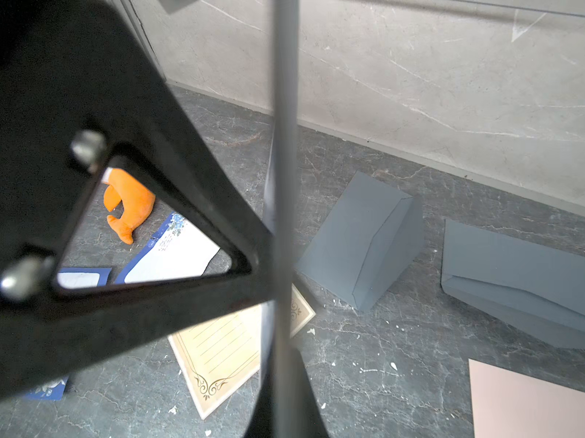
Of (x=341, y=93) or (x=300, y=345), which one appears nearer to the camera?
(x=300, y=345)

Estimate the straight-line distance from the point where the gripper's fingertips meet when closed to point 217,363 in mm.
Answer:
287

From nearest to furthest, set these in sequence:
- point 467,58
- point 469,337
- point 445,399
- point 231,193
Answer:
1. point 231,193
2. point 445,399
3. point 469,337
4. point 467,58

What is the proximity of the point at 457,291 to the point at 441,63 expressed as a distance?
31.9cm

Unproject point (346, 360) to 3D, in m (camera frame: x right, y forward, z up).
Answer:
(0.071, 0.325, -0.174)

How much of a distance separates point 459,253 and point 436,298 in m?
0.083

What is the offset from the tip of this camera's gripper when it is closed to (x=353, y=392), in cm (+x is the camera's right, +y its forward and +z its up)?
(7.7, 21.3, -15.2)

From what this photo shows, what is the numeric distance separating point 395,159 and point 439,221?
0.456ft

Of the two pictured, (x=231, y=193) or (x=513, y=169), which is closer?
(x=231, y=193)

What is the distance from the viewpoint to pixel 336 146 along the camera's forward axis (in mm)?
508

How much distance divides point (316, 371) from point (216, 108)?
21.63 inches

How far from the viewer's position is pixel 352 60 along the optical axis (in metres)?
0.429

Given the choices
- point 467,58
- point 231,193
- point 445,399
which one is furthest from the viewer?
point 467,58

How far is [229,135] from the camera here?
1.765ft

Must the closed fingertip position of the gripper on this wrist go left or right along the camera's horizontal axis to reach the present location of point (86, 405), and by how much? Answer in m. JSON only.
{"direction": "left", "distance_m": 0.267}

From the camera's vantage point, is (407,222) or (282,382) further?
(407,222)

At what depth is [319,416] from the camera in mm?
62

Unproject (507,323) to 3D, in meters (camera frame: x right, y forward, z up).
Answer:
(0.293, 0.337, -0.133)

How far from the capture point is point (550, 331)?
331mm

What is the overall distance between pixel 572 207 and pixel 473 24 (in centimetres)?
33.5

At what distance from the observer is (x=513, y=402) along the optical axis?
296 millimetres

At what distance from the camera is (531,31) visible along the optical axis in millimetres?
306

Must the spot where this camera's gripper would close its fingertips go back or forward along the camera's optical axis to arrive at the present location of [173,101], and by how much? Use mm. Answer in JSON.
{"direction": "back", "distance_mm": 46}

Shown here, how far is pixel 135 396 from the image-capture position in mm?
317

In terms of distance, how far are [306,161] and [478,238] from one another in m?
0.317

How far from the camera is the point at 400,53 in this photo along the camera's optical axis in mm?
389

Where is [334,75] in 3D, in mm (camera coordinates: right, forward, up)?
(78, 462, 252)
